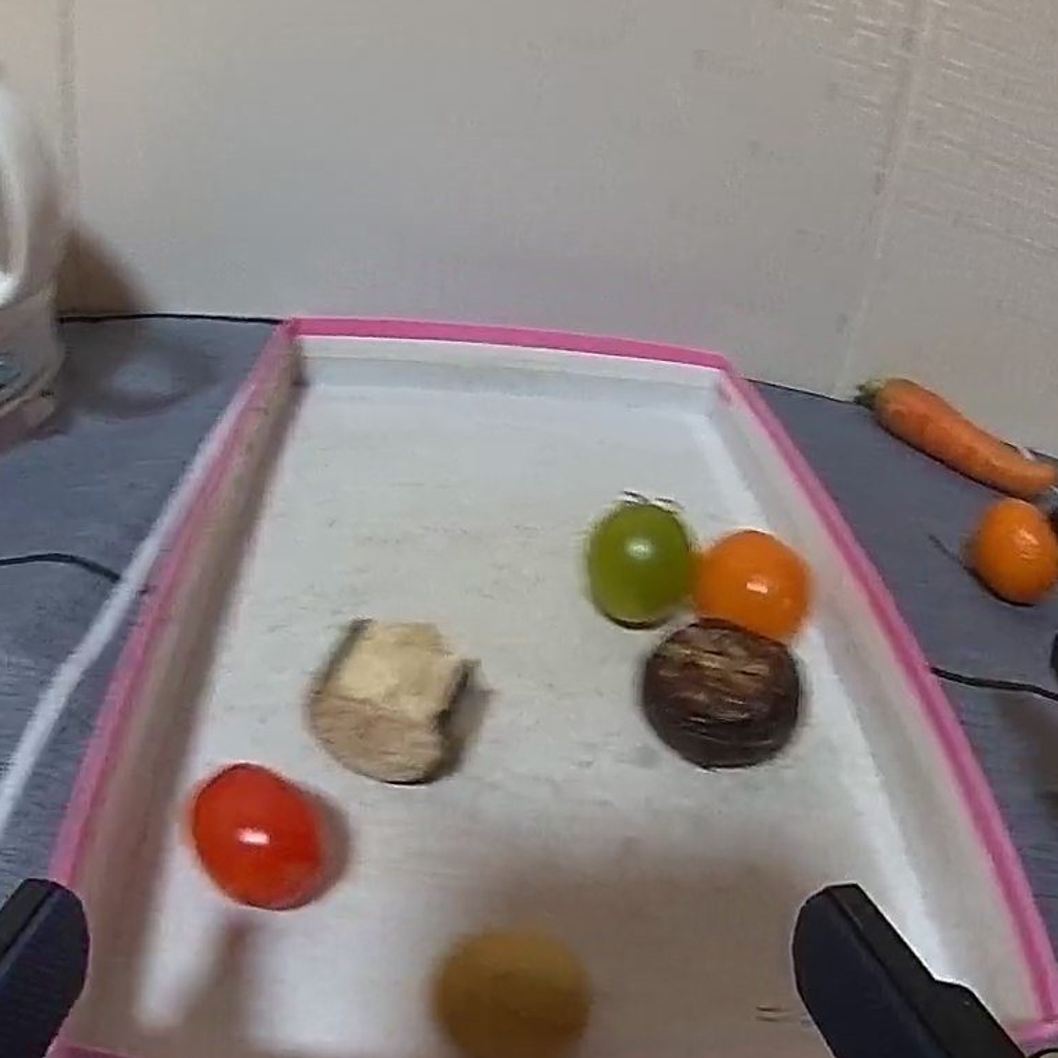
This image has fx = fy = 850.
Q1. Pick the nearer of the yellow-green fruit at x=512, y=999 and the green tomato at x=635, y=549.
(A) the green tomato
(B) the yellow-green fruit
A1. B

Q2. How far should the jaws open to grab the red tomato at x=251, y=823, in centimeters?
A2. 3.0 cm

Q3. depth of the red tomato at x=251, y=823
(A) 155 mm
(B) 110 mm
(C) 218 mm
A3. A

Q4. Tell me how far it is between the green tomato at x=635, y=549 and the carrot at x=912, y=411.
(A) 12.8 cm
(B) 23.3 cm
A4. B

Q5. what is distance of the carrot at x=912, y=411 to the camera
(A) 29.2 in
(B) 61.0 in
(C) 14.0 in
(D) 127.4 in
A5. C

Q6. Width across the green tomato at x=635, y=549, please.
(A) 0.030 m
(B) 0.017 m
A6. A

